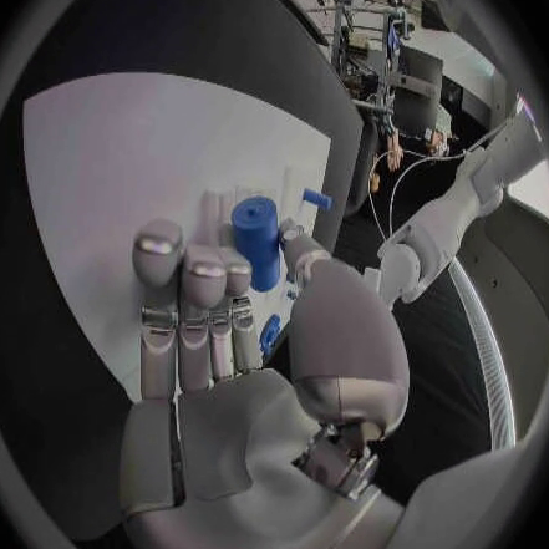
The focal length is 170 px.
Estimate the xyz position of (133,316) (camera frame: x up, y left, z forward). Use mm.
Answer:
(-28, 112, 102)

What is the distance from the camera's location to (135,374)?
0.115 m

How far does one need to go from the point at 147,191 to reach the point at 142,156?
0.019 m

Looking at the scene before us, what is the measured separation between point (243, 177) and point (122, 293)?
0.130 meters

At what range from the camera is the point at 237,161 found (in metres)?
0.132

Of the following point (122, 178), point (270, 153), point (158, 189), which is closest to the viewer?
point (122, 178)

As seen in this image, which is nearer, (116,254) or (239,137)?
(116,254)

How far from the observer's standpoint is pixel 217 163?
0.387 ft

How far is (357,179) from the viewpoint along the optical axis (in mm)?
1225

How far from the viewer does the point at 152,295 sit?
11.2 cm

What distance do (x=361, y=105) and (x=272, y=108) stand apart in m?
1.168

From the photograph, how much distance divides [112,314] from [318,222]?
15.88 inches

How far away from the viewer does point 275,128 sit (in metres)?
0.153

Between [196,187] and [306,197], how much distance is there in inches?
7.14

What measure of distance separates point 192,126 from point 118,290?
4.24 inches

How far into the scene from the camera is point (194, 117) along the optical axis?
0.287 ft

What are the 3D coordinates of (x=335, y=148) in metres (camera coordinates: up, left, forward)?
(0.222, -0.139, 0.320)

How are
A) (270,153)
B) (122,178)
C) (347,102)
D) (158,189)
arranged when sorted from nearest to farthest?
1. (122,178)
2. (158,189)
3. (270,153)
4. (347,102)

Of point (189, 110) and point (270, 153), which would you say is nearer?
point (189, 110)

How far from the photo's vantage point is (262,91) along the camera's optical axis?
0.393 ft

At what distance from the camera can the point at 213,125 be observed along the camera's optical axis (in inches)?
3.97

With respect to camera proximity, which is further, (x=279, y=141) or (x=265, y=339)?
(x=265, y=339)

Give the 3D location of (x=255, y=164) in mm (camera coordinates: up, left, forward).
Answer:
(87, 17, 151)
